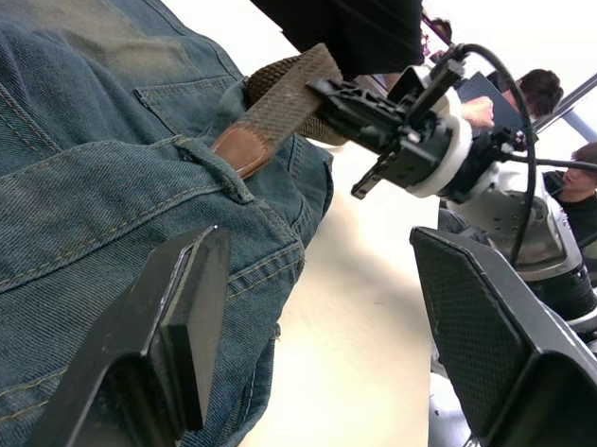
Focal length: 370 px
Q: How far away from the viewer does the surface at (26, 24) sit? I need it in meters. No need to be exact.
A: 0.20 m
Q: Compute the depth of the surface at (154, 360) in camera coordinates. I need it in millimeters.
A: 55 mm
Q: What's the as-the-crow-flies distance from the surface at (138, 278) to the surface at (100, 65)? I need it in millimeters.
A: 210 mm
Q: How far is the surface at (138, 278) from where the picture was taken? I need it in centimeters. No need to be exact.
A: 7 cm
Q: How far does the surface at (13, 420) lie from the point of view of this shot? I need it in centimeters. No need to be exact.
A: 10 cm
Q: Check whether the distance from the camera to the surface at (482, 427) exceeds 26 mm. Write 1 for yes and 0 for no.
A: 1
